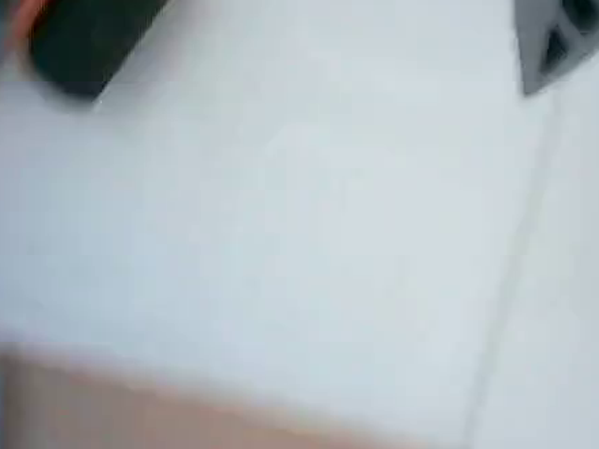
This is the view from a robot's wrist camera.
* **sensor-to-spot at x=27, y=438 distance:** 0.252 meters
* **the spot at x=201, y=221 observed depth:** 0.281 meters
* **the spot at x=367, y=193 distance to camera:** 0.285 meters
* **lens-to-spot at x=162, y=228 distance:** 0.279 meters
